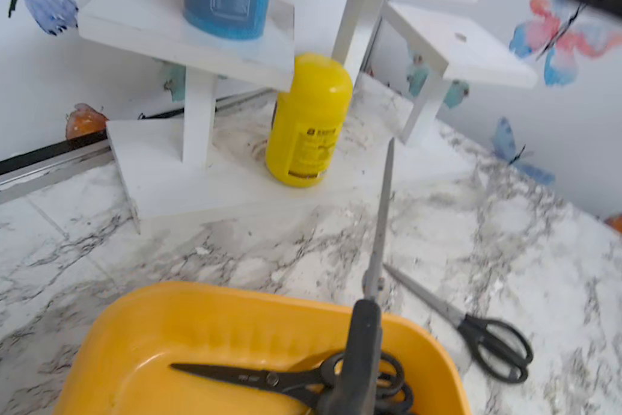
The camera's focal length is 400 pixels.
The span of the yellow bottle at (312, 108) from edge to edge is 3 inches.
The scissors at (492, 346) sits 16 inches from the camera.
